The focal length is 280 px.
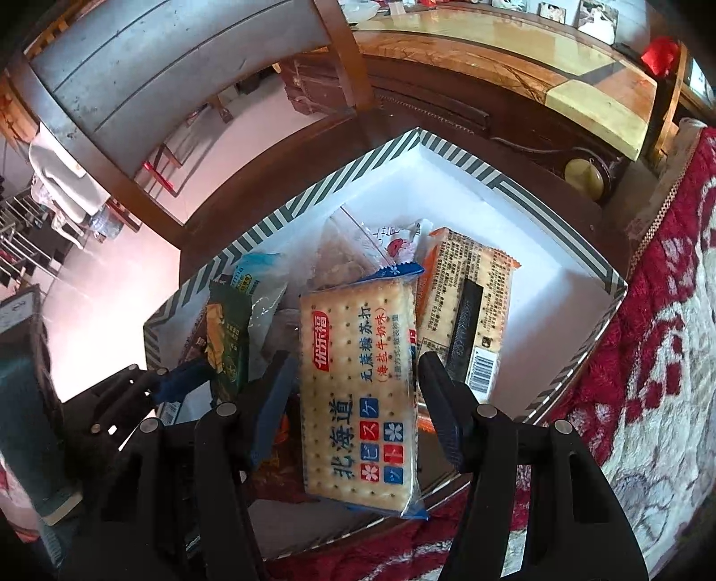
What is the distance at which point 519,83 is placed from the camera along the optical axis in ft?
0.889

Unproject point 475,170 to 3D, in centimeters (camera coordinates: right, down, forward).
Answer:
(9.8, -10.0, 19.3)

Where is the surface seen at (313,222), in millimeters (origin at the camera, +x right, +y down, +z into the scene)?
(-36, -62, 237)

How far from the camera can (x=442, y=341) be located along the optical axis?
13.4 centimetres

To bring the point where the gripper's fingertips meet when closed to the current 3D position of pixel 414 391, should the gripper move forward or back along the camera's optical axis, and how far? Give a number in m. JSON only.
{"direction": "back", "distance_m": 0.023}

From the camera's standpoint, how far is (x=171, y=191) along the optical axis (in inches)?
47.00

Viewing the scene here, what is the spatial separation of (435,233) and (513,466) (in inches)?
5.54

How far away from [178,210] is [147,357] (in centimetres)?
128.8

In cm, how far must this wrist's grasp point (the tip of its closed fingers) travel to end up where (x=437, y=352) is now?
4.1

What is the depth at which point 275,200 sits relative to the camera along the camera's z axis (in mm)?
283

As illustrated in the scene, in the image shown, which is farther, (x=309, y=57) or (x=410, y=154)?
(x=309, y=57)

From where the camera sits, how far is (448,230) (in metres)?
0.158

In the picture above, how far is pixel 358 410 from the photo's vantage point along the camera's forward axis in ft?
0.365

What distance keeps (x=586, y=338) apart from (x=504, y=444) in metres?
0.136

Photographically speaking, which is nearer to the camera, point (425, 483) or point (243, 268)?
point (425, 483)

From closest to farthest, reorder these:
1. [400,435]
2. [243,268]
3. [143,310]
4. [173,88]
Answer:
[400,435] < [243,268] < [173,88] < [143,310]

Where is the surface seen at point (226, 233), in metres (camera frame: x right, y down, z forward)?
(-0.144, -0.066, 0.283)

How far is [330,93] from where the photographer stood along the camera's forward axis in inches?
32.07

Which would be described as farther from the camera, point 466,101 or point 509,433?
point 466,101

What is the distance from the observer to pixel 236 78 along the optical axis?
8.98 inches

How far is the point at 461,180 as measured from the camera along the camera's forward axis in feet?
0.696

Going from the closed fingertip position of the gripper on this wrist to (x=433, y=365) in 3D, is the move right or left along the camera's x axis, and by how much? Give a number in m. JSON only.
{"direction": "right", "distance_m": 0.030}

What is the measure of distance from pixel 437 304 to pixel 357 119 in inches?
11.81

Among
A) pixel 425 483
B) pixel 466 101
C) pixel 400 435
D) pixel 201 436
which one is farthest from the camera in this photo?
pixel 466 101

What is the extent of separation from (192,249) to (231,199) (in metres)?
0.079

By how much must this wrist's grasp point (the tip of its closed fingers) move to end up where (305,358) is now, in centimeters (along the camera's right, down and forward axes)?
(-2.5, -0.4, 0.1)

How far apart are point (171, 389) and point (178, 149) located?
7.289ft
